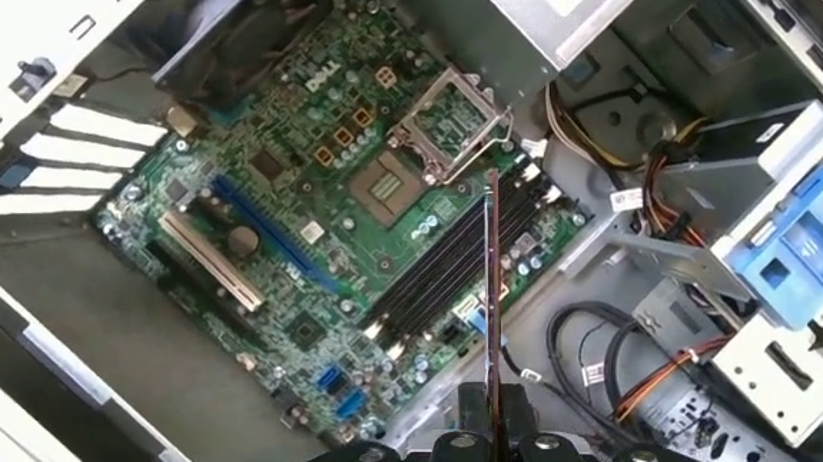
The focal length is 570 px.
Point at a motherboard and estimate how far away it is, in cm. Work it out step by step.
Position in the image: (311, 223)
Opposite edges: (219, 343), (479, 85)
Span in the image = √((479 − 219)² + (343 − 85)²) = 366 px
True span ≈ 24.9 cm
Depth = focal length × true span / span in the image = 570 × 24.9 / 366 = 38.8 cm
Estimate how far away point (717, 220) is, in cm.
35.0
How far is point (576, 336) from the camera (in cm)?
41.8
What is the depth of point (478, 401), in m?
0.147
